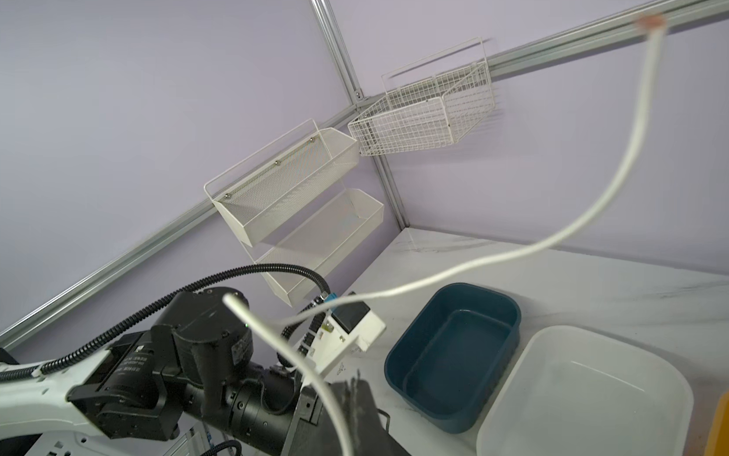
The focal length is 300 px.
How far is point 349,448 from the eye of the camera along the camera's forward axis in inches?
2.62

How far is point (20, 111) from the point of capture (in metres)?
0.436

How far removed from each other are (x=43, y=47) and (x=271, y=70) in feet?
1.283

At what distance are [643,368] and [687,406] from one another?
65 mm

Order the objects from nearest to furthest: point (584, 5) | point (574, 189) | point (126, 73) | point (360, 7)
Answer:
point (584, 5)
point (126, 73)
point (574, 189)
point (360, 7)

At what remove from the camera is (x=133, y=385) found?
22.7cm

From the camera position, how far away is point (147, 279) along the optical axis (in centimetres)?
57.4

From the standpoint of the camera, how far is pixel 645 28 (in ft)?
1.337

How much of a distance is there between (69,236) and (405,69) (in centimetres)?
74.6

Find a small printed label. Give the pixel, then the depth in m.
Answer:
(136, 360), 0.240 m

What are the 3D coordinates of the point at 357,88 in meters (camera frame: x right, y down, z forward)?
(-0.024, -0.366, 0.829)

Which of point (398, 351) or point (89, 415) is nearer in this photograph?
point (89, 415)

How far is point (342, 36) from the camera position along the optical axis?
0.772 metres

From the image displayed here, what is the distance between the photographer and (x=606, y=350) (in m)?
0.432

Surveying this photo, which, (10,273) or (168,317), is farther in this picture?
(10,273)

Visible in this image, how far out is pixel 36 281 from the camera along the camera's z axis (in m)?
0.471

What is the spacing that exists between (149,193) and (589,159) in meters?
0.833

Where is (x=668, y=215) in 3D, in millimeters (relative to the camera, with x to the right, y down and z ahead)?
(510, -19, 531)

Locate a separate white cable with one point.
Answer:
(539,247)
